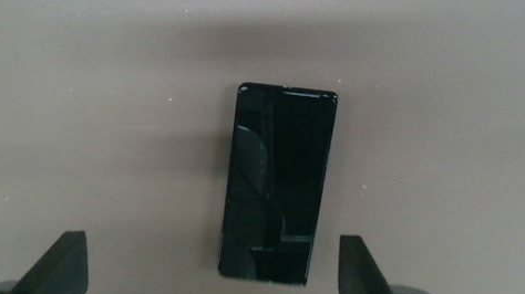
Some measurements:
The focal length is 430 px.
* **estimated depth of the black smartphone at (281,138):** 31.0 cm
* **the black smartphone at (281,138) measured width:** 7.0 cm
